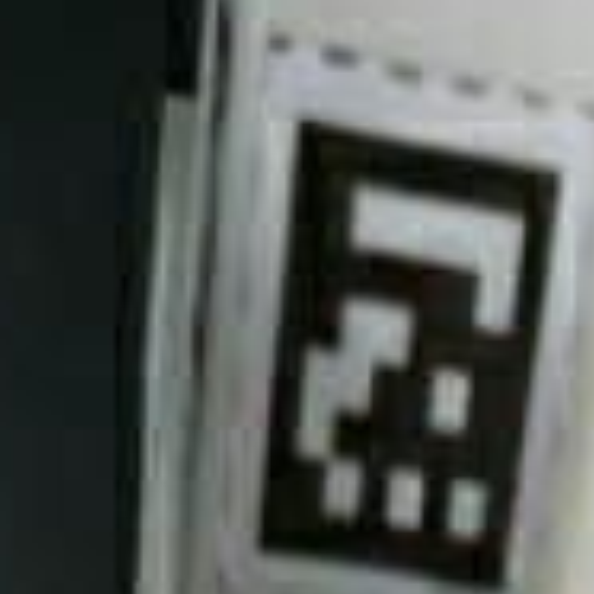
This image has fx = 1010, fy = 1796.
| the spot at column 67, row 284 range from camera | 17.7 centimeters. |
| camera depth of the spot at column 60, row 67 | 17.0 centimeters. |
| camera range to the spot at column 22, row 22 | 16.7 centimeters. |
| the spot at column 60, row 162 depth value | 17.3 centimeters. |
